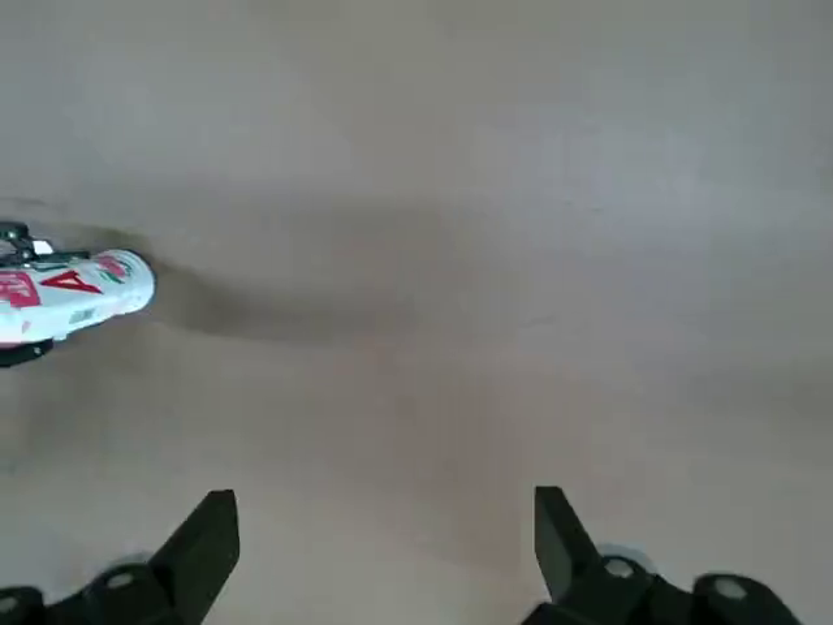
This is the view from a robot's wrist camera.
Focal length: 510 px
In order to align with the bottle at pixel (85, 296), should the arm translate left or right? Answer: left
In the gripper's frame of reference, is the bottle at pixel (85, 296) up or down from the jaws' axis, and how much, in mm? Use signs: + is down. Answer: -39
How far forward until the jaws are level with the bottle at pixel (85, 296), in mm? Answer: 269
